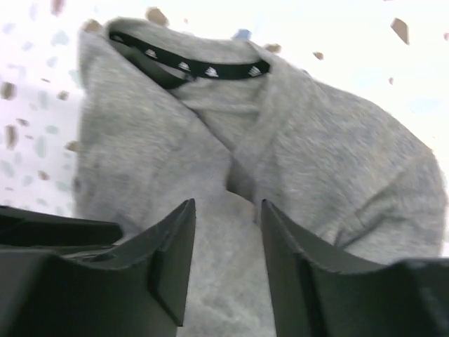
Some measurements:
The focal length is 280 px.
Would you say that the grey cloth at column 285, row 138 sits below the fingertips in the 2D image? no
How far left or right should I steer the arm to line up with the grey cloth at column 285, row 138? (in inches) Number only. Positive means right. 1.6
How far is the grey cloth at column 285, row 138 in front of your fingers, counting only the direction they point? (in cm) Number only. 5.7
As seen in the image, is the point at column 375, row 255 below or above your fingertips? below
